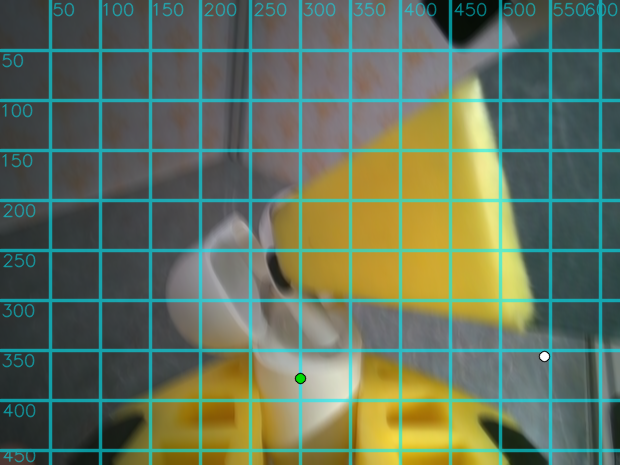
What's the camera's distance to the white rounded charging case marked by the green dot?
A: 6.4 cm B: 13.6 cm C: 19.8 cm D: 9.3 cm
A
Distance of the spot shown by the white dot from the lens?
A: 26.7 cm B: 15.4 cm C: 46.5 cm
C
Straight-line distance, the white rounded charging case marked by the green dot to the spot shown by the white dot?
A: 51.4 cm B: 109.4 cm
A
